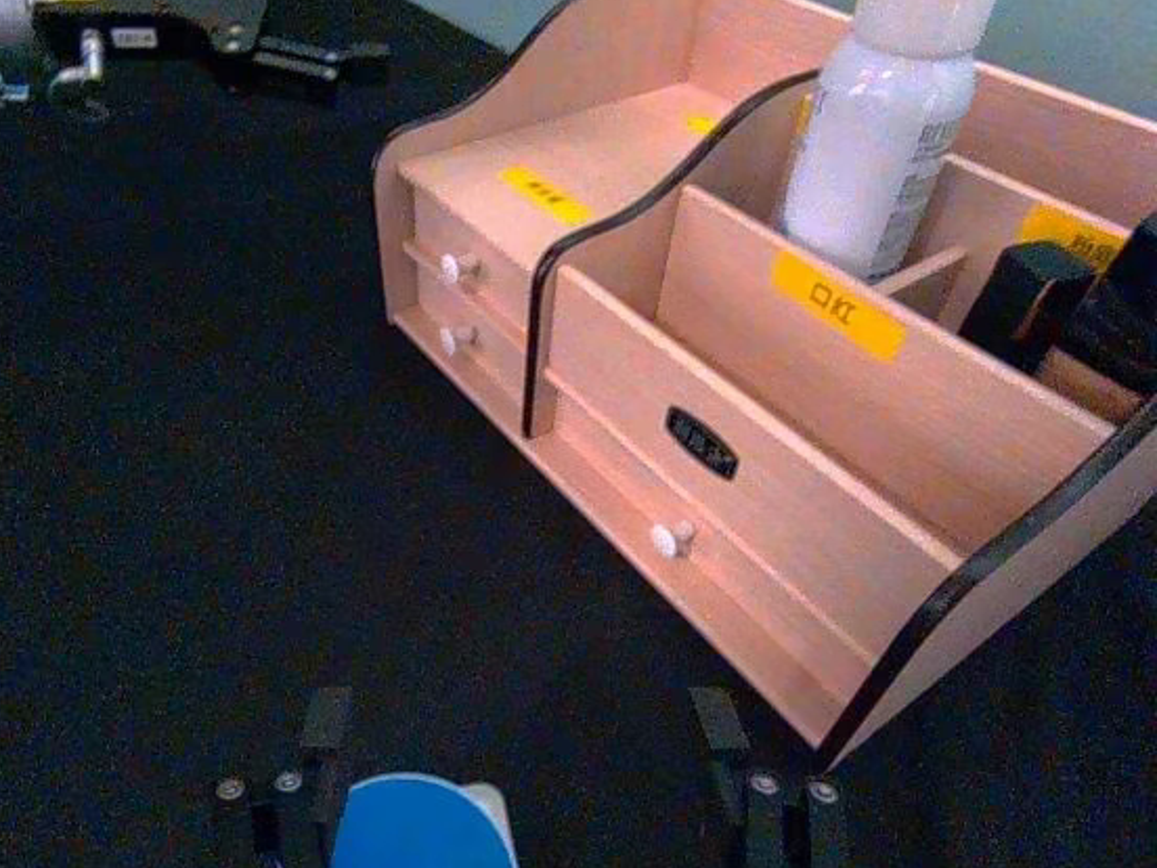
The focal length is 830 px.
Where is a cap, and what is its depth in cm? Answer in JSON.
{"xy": [927, 1], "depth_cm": 22.2}
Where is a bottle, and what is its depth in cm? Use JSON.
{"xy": [898, 84], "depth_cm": 23.7}
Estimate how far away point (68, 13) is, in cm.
34.4
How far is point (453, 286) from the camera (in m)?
0.356
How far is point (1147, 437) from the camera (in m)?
0.205
